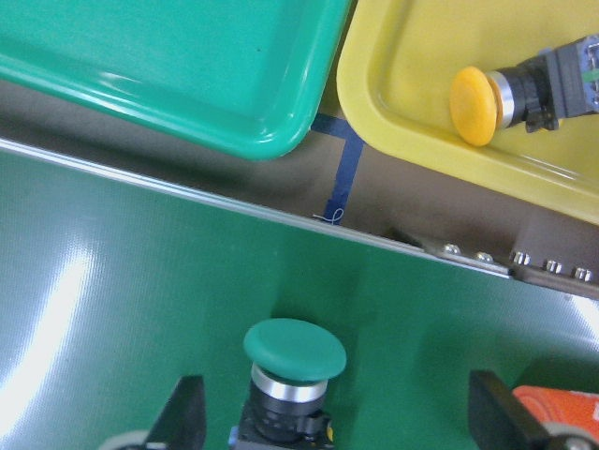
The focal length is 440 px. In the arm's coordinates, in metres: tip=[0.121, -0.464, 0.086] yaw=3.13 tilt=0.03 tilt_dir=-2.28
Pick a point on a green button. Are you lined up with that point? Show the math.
Green button: at (296, 351)
Going straight down, the gripper lands at: (333, 381)
Offset right in the image ≈ -0.013 m
Offset up in the image ≈ 0.012 m
Image right, in the arm's axes = (cos(yaw), sin(yaw)) = (cos(3.13), sin(3.13)) = (-1.000, 0.012)
Image up, in the arm's axes = (-sin(yaw), cos(yaw)) = (-0.012, -1.000)
Move = offset right · image right + offset up · image up = -0.013 · (-1.000, 0.012) + 0.012 · (-0.012, -1.000) = (0.013, -0.012) m
Target = tip + move = (0.121, -0.464) + (0.013, -0.012) = (0.134, -0.476) m
Distance to move = √(0.013² + (-0.012)²) = 0.018 m
Lined up (within 0.02 m)? 0.018 < 0.02, so yes
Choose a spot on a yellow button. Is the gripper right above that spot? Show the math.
Yellow button: at (473, 107)
Going straight down, the gripper lands at: (333, 381)
Offset right in the image ≈ 0.074 m
Offset up in the image ≈ 0.109 m
Image right, in the arm's axes = (cos(yaw), sin(yaw)) = (cos(3.13), sin(3.13)) = (-1.000, 0.012)
Image up, in the arm's axes = (-sin(yaw), cos(yaw)) = (-0.012, -1.000)
Move = offset right · image right + offset up · image up = 0.074 · (-1.000, 0.012) + 0.109 · (-0.012, -1.000) = (-0.075, -0.108) m
Target = tip + move = (0.121, -0.464) + (-0.075, -0.108) = (0.046, -0.572) m
Distance to move = √((-0.075)² + (-0.108)²) = 0.131 m
Lined up (within 0.02 m)? 0.131 ≥ 0.02, so no
